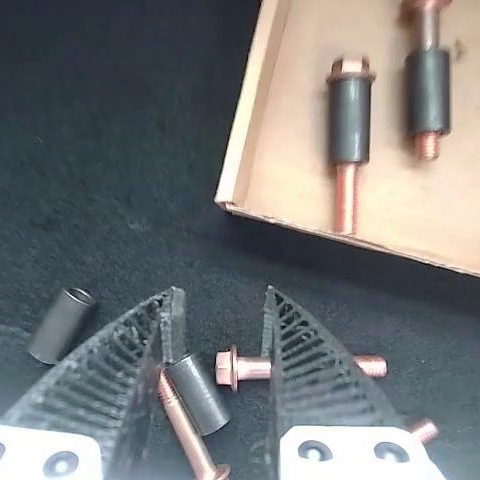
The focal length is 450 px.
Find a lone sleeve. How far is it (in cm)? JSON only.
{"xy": [61, 324], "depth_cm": 20.7}
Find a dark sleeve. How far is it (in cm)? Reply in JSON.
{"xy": [200, 393], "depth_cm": 20.1}
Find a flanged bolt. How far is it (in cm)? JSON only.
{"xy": [243, 366], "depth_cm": 20.3}
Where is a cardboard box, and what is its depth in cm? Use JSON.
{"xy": [245, 130], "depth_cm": 17.1}
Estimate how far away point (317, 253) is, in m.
0.216
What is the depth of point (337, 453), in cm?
7.5
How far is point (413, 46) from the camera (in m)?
0.206
